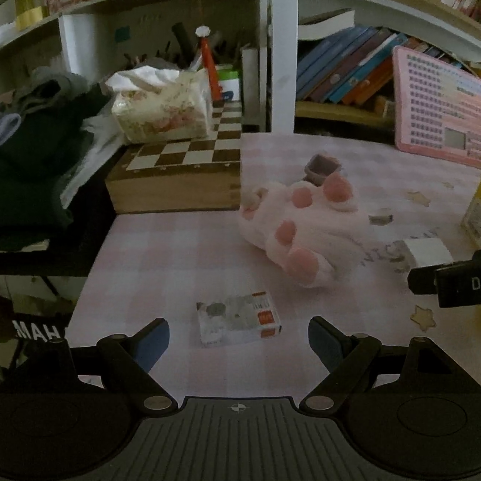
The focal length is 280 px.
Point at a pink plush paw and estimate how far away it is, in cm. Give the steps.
Pixel: (286, 231)
Edge pixels: (280, 244), (290, 220)
Apparent size = sqrt((290 - 280)**2 + (244 - 220)**2) = 26 px
True size ~ 1.9 cm
Depth = focal length * true size / apparent size = 280 * 1.9 / 26 = 20.5 cm
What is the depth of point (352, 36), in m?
0.373
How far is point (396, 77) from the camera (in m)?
0.372
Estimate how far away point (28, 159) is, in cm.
25.3
